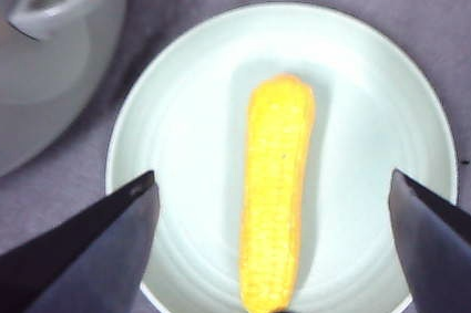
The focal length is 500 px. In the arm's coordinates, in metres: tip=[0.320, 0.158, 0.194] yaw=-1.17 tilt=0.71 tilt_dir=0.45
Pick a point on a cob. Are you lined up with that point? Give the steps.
Cob: at (275, 195)
Spot straight below the gripper: (283, 222)
Error right in the image ≈ -0.004 m
Error up in the image ≈ 0.014 m
Image right, in the arm's axes = (cos(yaw), sin(yaw)) = (cos(-1.17), sin(-1.17)) = (0.390, -0.921)
Image up, in the arm's axes = (-sin(yaw), cos(yaw)) = (0.921, 0.390)
Move = error right * image right + error up * image up = -0.004 * (0.390, -0.921) + 0.014 * (0.921, 0.390) = (0.011, 0.009) m
Target = tip + move = (0.320, 0.158) + (0.011, 0.009) = (0.331, 0.167) m
Distance to move = sqrt(0.011^2 + 0.009^2) = 0.014 m
Lined up (within 0.02 m)? 0.014 < 0.02, so yes
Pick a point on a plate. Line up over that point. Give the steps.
Plate: at (177, 123)
Spot straight below the gripper: (283, 222)
Error right in the image ≈ -0.068 m
Error up in the image ≈ 0.062 m
Image right, in the arm's axes = (cos(yaw), sin(yaw)) = (cos(-1.17), sin(-1.17)) = (0.390, -0.921)
Image up, in the arm's axes = (-sin(yaw), cos(yaw)) = (0.921, 0.390)
Move = error right * image right + error up * image up = -0.068 * (0.390, -0.921) + 0.062 * (0.921, 0.390) = (0.031, 0.087) m
Target = tip + move = (0.320, 0.158) + (0.031, 0.087) = (0.351, 0.245) m
Distance to move = sqrt(0.031^2 + 0.087^2) = 0.092 m
Lined up already (within 0.02 m)? 0.092 >= 0.02, so no
